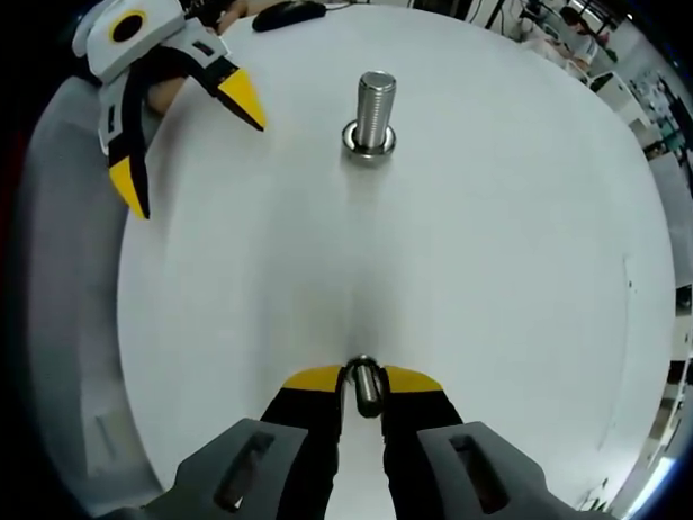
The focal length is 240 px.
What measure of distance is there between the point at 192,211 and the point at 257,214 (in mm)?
58

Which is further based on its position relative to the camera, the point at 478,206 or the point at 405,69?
the point at 405,69

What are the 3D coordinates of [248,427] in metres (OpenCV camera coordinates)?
(-0.030, 0.050, 0.055)

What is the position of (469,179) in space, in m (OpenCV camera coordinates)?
(0.093, -0.061, 0.156)

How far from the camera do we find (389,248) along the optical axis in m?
0.15

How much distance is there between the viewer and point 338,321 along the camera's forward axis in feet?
0.46

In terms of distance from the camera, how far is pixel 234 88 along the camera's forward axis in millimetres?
114

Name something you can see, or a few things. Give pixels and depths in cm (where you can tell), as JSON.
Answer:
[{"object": "large bolt", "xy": [372, 111], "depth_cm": 11.1}, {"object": "small bolt", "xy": [367, 388]}]

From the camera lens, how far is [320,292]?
5.60 inches

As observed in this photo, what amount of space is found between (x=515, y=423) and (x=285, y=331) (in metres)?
0.20

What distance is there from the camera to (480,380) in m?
0.13

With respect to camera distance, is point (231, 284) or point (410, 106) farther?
point (410, 106)

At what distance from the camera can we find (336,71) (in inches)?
7.02

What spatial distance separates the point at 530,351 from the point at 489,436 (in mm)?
134

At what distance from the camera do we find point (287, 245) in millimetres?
147

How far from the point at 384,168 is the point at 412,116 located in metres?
0.06

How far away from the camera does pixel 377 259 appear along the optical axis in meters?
0.15

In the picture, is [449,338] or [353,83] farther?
[353,83]
